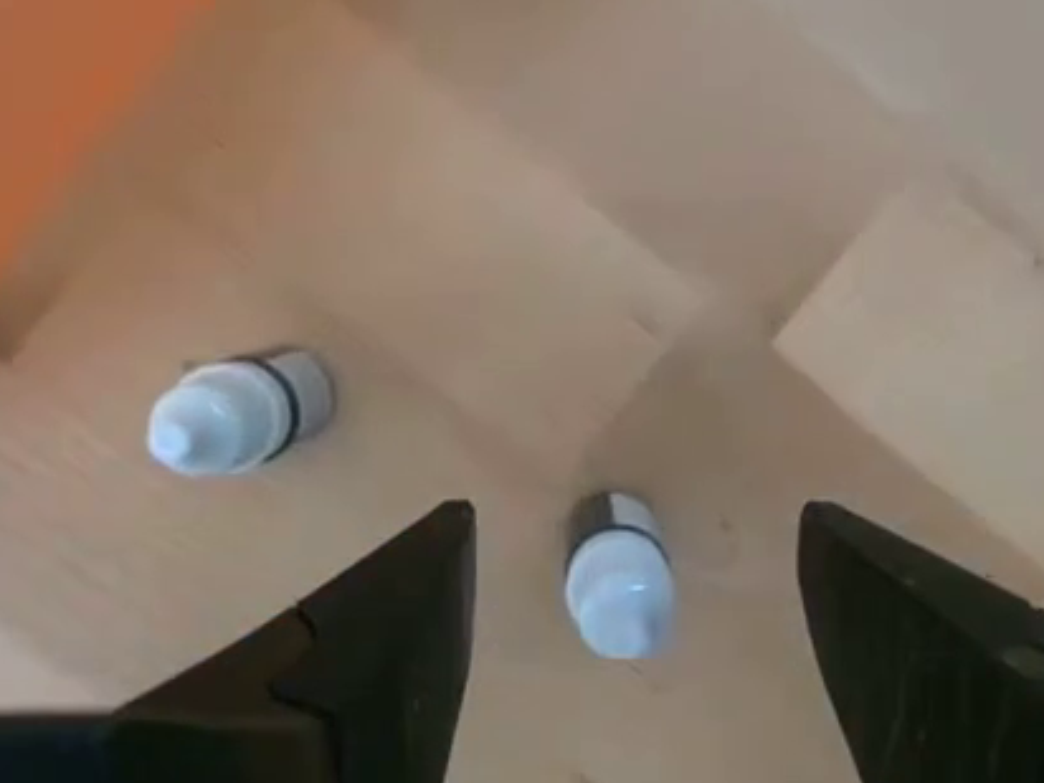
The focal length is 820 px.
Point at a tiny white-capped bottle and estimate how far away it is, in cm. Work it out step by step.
Pixel: (252, 404)
Opposite edges: (229, 361), (250, 468)
Apparent span = sqrt((250 - 229)**2 + (468 - 361)**2) = 109 px
Physical span ~ 1.8 cm
Depth = focal length * physical span / apparent span = 820 * 1.8 / 109 = 13.5 cm
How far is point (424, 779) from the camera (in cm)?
7.9
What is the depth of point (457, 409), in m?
0.16
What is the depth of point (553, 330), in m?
0.16
